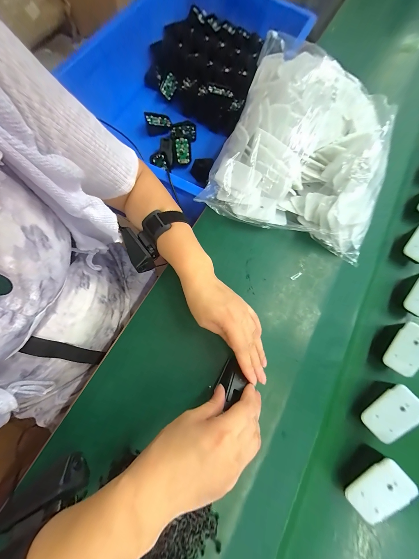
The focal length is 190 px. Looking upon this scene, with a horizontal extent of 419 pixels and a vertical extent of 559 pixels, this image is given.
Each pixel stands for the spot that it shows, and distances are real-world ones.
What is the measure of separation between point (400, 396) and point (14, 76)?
0.486m

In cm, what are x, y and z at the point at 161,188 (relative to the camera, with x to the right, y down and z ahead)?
(-7.4, -13.9, 29.6)

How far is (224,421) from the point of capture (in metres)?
0.175

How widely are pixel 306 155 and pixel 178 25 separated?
1.687 ft

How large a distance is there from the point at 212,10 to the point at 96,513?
0.954m

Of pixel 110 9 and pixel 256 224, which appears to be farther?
pixel 110 9

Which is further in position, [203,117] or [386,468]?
[203,117]

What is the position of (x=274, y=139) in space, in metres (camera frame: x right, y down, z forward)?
(0.098, -0.210, 0.291)

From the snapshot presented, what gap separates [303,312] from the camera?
11.62 inches

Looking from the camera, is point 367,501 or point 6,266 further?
point 367,501

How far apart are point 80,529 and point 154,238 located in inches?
10.65

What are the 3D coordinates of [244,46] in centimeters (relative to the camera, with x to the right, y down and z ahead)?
(9.0, -59.2, 49.1)

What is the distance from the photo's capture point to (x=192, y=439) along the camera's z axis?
16.6 centimetres

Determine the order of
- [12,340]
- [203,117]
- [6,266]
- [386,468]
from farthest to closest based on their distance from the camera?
1. [203,117]
2. [386,468]
3. [12,340]
4. [6,266]

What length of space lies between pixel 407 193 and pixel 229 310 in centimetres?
44.9

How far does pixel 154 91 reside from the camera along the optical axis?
1.764 ft

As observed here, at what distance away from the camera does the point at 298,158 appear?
286 mm

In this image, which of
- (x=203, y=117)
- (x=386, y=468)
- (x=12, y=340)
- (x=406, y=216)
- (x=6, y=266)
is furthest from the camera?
(x=203, y=117)

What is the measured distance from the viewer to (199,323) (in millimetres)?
254

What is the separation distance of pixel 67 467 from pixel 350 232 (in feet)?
1.438

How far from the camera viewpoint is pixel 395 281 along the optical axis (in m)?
0.326

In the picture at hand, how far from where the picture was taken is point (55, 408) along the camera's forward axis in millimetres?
347

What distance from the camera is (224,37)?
0.500 meters
